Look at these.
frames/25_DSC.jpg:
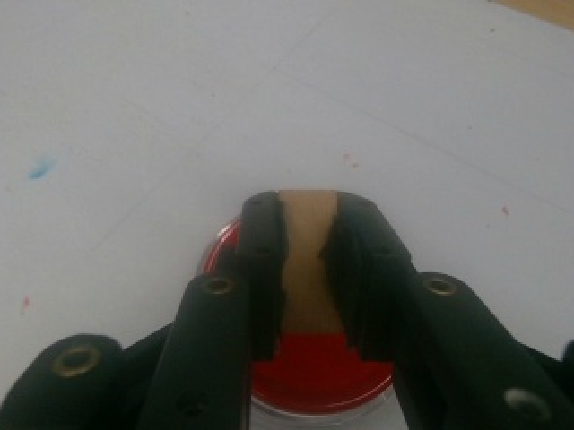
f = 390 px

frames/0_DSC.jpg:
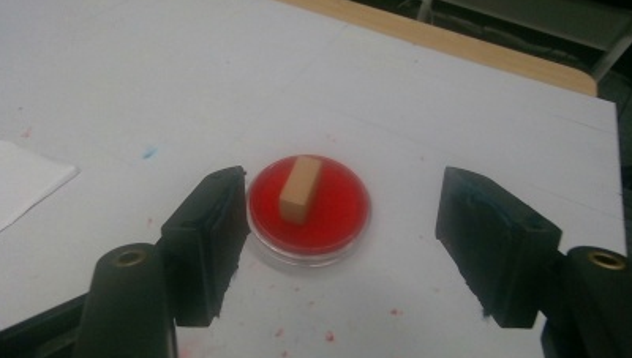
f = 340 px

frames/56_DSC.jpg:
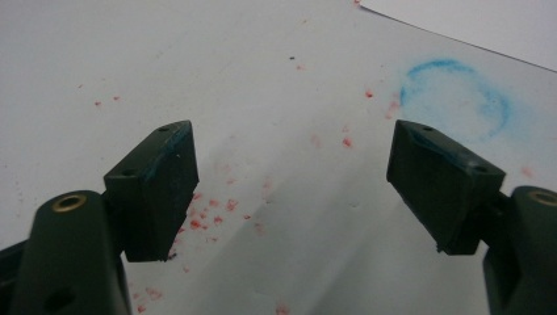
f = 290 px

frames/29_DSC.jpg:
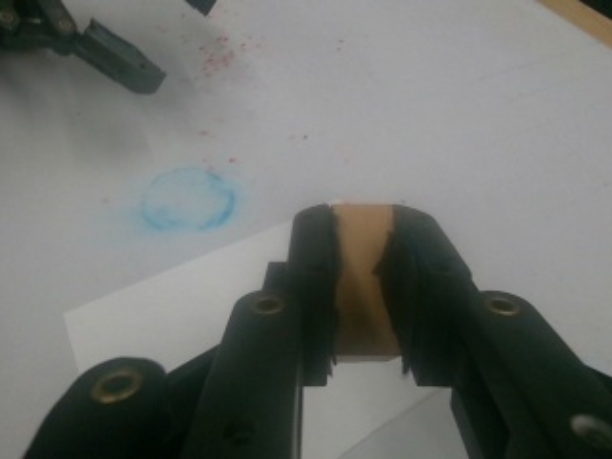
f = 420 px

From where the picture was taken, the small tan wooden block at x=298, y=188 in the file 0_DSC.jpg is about 19.4 cm away.
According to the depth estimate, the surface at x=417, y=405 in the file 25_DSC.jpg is 6.6 cm from the camera.
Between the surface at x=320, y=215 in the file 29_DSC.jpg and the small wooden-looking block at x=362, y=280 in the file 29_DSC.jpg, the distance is 1.8 cm.
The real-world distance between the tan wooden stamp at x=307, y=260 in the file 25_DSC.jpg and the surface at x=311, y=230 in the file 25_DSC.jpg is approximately 0.7 cm.
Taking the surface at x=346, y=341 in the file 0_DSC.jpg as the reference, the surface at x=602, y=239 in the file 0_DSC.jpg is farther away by 5.5 cm.
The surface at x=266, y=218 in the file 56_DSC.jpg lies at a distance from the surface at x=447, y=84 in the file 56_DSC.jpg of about 10.8 cm.
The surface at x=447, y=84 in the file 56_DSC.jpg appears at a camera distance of 13.7 cm.
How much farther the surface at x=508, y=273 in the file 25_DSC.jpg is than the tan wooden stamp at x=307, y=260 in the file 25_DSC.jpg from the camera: 7.1 cm.
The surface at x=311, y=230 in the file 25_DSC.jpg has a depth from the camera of 9.5 cm.
